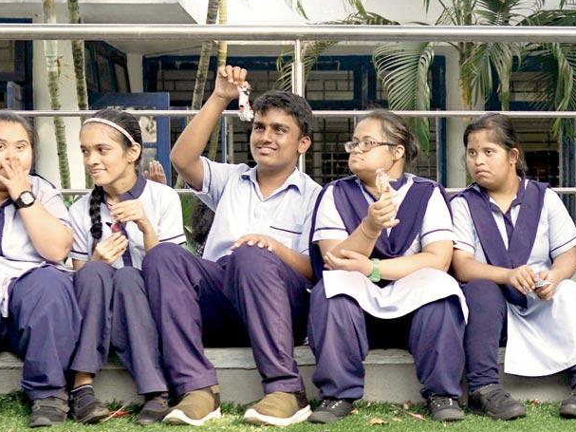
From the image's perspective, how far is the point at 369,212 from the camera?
3.19m

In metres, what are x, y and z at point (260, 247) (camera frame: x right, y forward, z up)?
(-0.07, 3.31, -0.08)

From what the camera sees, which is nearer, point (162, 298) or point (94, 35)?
point (162, 298)

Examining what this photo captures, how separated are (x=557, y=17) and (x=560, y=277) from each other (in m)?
5.22

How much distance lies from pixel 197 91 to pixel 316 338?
472 centimetres

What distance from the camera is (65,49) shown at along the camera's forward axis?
8.95 meters

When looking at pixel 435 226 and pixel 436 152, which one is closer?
pixel 435 226

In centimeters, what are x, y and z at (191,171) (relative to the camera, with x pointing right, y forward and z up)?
(-28, 363, 13)

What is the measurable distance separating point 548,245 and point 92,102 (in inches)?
241

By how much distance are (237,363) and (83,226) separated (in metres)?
0.60

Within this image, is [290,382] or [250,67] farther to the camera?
[250,67]

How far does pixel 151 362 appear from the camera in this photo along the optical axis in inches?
127

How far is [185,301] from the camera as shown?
3240mm

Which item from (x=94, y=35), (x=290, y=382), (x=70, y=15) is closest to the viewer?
(x=290, y=382)

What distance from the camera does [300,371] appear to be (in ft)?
11.0

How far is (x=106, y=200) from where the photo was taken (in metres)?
3.53

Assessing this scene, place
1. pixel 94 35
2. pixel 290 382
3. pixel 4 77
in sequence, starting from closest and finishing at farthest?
1. pixel 290 382
2. pixel 94 35
3. pixel 4 77

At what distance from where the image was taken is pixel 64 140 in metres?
7.43

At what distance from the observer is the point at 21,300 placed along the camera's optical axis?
10.6 ft

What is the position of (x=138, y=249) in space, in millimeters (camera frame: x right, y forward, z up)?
(-419, 3517, -93)

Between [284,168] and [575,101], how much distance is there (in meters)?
5.04

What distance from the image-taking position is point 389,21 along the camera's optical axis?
917cm

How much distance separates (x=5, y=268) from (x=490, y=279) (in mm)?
1304
